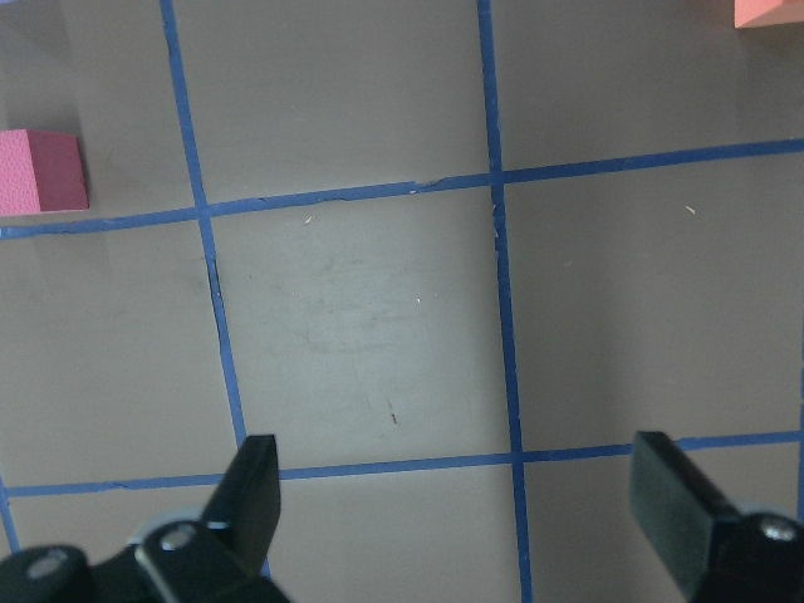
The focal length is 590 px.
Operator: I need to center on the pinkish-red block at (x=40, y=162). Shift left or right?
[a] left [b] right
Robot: [a] left
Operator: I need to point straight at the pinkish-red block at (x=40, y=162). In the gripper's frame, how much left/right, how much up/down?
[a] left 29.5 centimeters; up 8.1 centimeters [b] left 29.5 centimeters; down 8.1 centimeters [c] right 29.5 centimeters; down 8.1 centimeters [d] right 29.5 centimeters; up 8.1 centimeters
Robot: [a] left 29.5 centimeters; up 8.1 centimeters
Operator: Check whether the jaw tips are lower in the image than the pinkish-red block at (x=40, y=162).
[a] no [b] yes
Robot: [b] yes
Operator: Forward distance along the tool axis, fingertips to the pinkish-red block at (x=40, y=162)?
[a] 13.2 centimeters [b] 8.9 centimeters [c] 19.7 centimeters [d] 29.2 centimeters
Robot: [d] 29.2 centimeters
